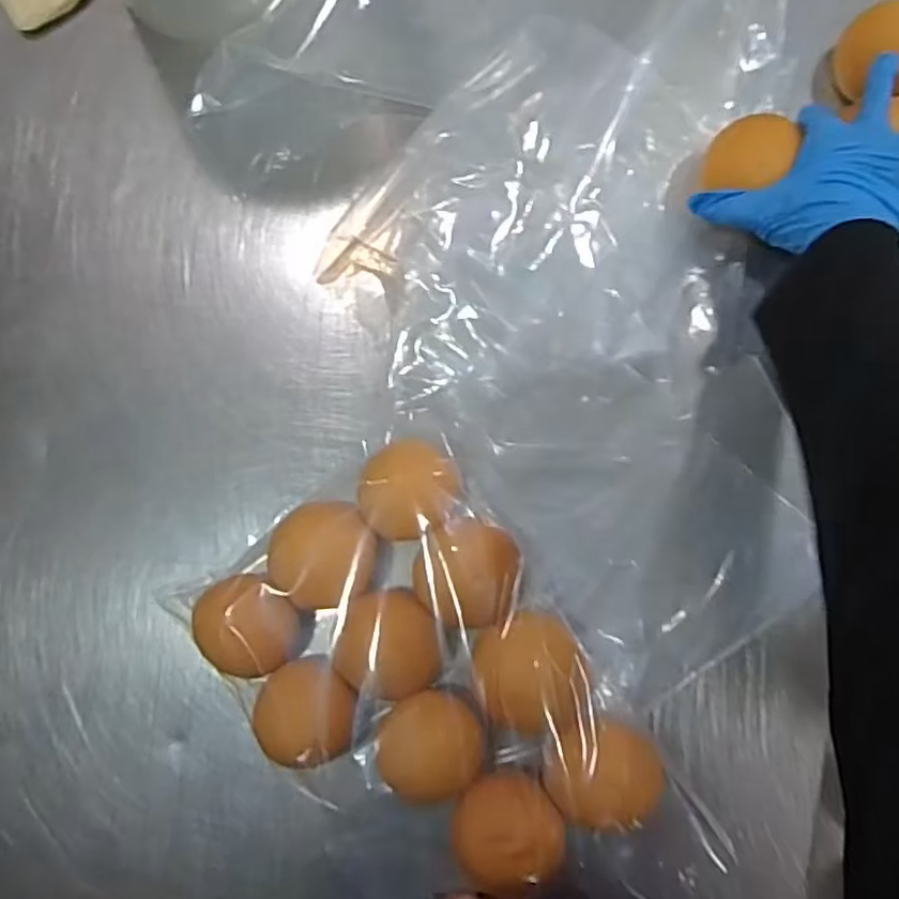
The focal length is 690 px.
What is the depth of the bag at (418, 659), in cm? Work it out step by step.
Edges: (294, 509), (548, 880)
Real span ≈ 33.4 cm
Span in the image = sqrt((548 - 294)^2 + (880 - 509)^2) = 450 px
Distance from the camera = focal length * real span / span in the image = 690 * 33.4 / 450 = 51.2 cm
